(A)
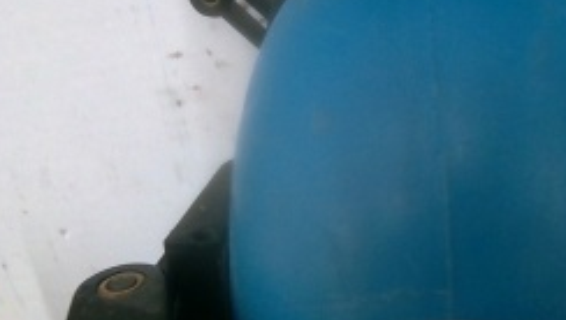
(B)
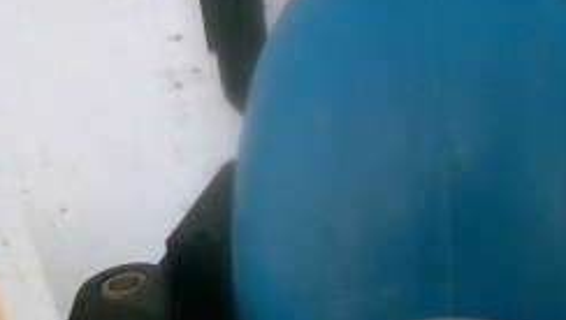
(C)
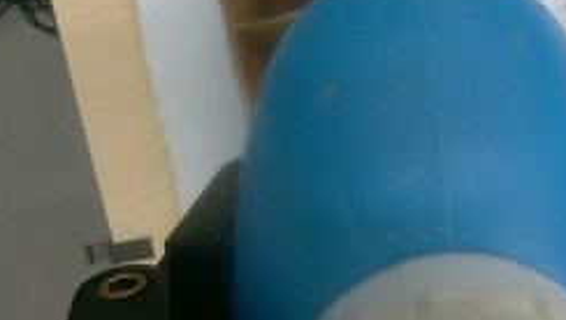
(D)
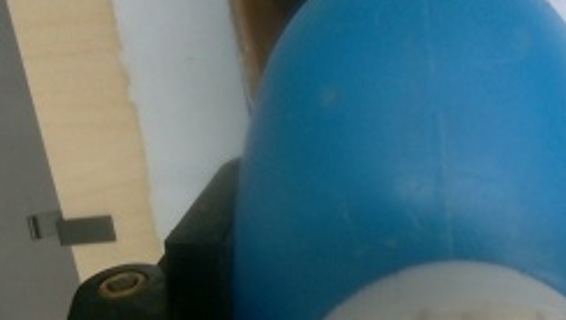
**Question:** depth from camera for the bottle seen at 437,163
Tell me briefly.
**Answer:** 6.5 centimetres, roughly.

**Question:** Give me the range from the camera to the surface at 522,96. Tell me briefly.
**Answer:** 6.7 centimetres or so.

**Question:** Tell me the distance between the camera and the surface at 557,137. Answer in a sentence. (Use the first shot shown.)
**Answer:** Its depth is about 6.4 centimetres.

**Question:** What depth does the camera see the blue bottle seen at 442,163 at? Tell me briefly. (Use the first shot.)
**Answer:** Around 6.5 centimetres.

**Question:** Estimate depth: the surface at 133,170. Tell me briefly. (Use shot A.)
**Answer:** Depth: 37.7 centimetres.

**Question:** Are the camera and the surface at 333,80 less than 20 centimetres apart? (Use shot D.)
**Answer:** Yes.

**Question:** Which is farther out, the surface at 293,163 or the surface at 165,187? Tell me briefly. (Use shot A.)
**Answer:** the surface at 165,187

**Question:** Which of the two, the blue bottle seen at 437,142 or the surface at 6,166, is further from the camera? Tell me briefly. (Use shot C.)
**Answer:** the surface at 6,166

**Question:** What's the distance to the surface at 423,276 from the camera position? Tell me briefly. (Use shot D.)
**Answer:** Maybe 6.1 centimetres.

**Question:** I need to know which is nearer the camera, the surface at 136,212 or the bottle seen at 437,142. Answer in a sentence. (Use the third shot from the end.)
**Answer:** The bottle seen at 437,142 sits closer.

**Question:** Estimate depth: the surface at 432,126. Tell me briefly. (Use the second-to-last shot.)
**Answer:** 6.7 centimetres, roughly.

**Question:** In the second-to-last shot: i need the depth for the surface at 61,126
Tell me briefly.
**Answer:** Close to 126.6 centimetres.

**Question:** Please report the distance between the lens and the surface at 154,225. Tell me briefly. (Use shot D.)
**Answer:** About 40.7 centimetres from the camera.

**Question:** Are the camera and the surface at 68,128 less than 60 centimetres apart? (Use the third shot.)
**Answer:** No.

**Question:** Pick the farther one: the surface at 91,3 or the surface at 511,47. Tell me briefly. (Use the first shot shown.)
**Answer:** Farther: the surface at 91,3

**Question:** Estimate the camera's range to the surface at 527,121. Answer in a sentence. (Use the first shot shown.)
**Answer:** It's roughly 6.4 centimetres from the lens.

